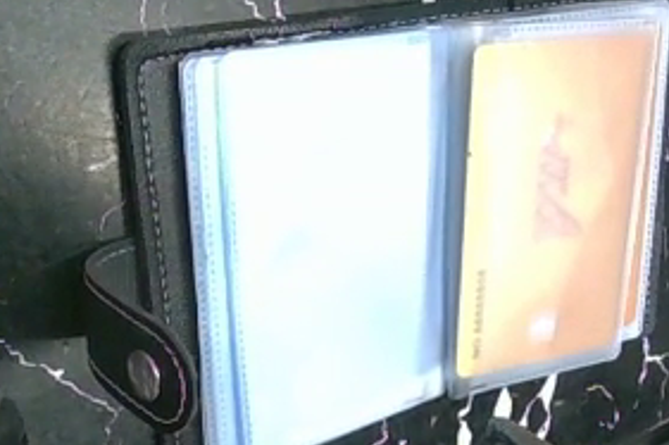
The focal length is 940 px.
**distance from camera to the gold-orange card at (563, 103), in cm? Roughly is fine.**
23 centimeters

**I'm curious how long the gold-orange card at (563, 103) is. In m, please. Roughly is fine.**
0.09 meters

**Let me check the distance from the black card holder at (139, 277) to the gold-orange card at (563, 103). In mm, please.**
114 millimeters

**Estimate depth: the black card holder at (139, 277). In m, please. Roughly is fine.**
0.21 meters

